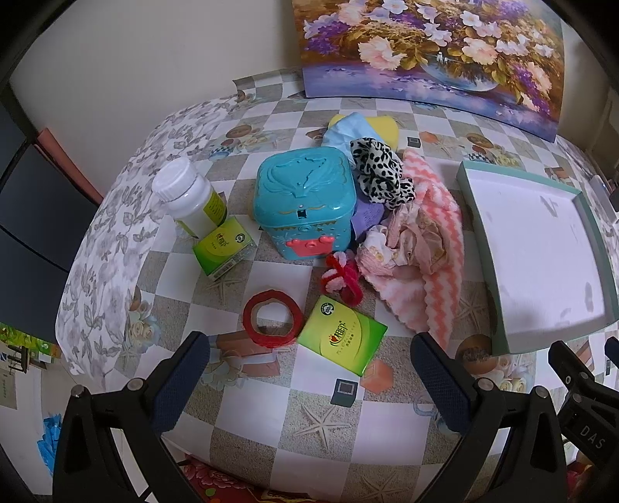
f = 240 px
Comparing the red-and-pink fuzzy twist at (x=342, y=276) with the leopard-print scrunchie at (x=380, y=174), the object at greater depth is the red-and-pink fuzzy twist.
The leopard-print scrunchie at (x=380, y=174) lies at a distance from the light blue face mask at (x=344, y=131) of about 133 mm.
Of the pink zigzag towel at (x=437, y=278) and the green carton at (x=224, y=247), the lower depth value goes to the pink zigzag towel.
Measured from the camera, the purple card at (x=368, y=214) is 202 mm away.
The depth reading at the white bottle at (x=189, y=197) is 214 mm.
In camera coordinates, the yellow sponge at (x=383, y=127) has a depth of 271 mm.
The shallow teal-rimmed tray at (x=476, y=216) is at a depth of 208 mm.
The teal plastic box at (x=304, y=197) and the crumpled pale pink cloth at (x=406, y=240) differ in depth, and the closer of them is the teal plastic box.
